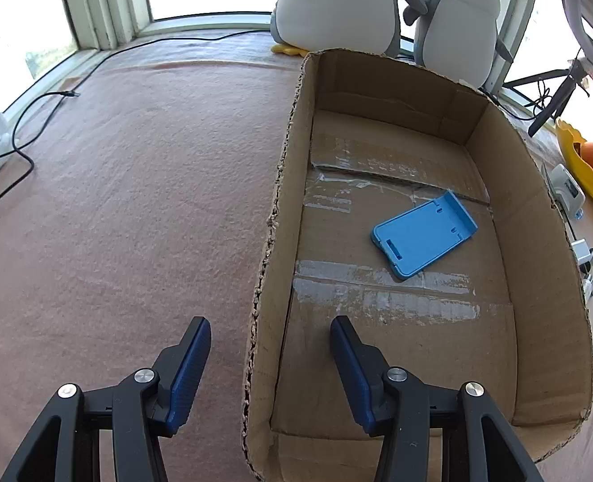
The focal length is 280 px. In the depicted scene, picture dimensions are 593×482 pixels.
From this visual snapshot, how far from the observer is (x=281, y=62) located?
29.3cm

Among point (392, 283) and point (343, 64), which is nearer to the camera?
point (392, 283)

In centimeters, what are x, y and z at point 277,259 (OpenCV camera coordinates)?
(-0.7, 0.6, 9.5)

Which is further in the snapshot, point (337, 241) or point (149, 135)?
point (149, 135)

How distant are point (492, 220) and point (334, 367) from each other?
17.3 centimetres

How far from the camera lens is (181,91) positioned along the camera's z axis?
0.789ft

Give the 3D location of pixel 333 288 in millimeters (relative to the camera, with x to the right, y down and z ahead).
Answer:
(19, 24, 140)

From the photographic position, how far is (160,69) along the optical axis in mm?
274

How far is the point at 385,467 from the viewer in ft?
0.149

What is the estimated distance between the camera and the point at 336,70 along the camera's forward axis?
0.194 m

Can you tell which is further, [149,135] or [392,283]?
[149,135]

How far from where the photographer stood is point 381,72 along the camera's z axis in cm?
19.0

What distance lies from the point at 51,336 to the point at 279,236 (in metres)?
0.154

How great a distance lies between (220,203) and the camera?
16.8 centimetres

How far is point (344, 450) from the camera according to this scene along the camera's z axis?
0.098 metres

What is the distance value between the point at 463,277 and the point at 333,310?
91 mm

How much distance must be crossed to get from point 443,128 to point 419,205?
0.106 m

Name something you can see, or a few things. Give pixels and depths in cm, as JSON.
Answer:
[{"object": "open cardboard box", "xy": [277, 221], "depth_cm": 9.1}, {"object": "blue phone stand", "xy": [426, 232], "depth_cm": 16.1}]
